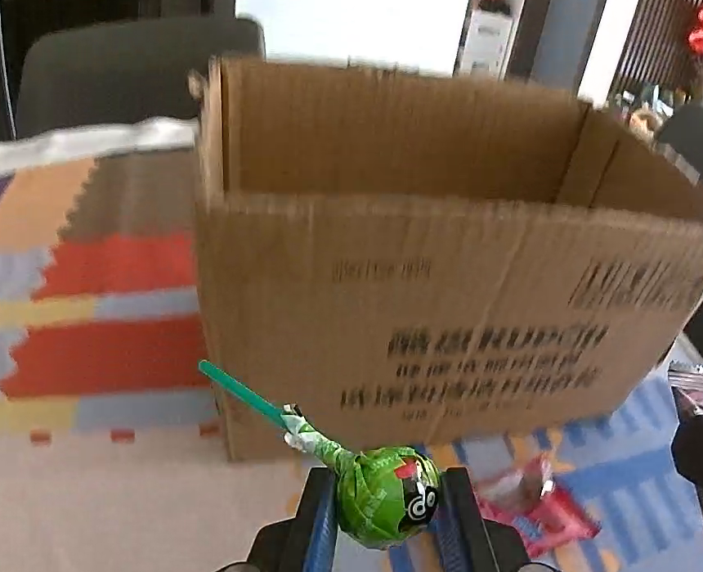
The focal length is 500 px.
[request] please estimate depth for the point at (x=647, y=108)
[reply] 196.0 cm
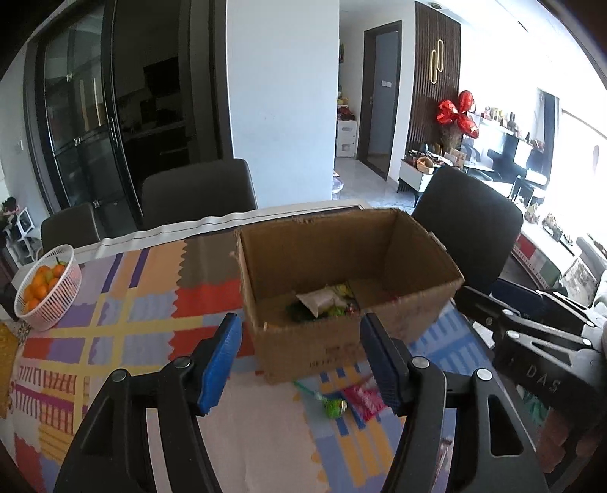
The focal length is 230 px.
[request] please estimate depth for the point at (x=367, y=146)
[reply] 320.8 cm
